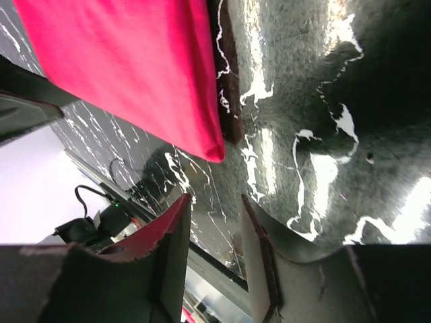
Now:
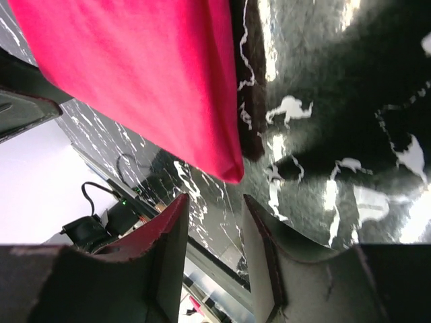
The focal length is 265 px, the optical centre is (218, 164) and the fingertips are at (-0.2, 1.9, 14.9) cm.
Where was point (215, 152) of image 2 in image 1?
[199, 132]
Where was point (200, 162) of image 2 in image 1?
[187, 143]
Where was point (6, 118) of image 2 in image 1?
[13, 121]
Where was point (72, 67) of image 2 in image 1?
[74, 66]
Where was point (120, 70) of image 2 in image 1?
[119, 66]
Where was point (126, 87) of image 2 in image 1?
[123, 81]
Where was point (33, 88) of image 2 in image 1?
[34, 95]
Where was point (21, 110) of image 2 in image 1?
[27, 113]
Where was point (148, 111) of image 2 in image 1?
[142, 100]
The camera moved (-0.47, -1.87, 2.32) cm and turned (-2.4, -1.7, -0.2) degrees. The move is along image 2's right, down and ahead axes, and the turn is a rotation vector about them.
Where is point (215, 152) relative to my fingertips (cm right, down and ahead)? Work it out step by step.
Same point in image 1: (199, 132)
Lens distortion: small
Without the rotation = (199, 132) rotated by (2.4, 1.7, 0.2) degrees = (207, 121)
Parallax in y = 121 - 152 = -31 px
Pixels from centre = 121 - 164 = -43 px
Depth = (focal length × move down - pixels from centre × move ahead) / parallax = (265 × (-1.87) - (-43) × 2.32) / (-31) = (-495.55 - (-99.76)) / (-31) = -395.79 / (-31) = 12.8 cm
Right of the camera = (x - centre x) × depth / focal length = (215 - 218) × 12.8 / 265 = -0.1 cm
Down from the camera = (y - centre y) × depth / focal length = (152 - 164) × 12.8 / 265 = -0.6 cm
From the fingertips = (right, down, depth) - fingertips = (-0.1, -0.6, 12.8) - (-0.2, 1.9, 14.9) = (0.1, -2.5, -2.1) cm
If I closed now, would that point be between the fingertips? no
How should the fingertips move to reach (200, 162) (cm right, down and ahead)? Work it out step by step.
Same point in image 1: (187, 143)
Lens distortion: small
Without the rotation = (187, 143) rotated by (2.4, 1.7, 0.2) degrees = (195, 132)
Parallax in y = 132 - 162 = -30 px
Pixels from centre = 132 - 164 = -32 px
Depth = (focal length × move down - pixels from centre × move ahead) / parallax = (265 × (-1.87) - (-32) × 2.32) / (-30) = (-495.55 - (-74.24)) / (-30) = -421.31 / (-30) = 14.0 cm
Right of the camera = (x - centre x) × depth / focal length = (200 - 218) × 14.0 / 265 = -1.0 cm
Down from the camera = (y - centre y) × depth / focal length = (162 - 164) × 14.0 / 265 = -0.1 cm
From the fingertips = (right, down, depth) - fingertips = (-1.0, -0.1, 14.0) - (-0.2, 1.9, 14.9) = (-0.8, -2.0, -0.9) cm
If I closed now, would that point be between the fingertips? no
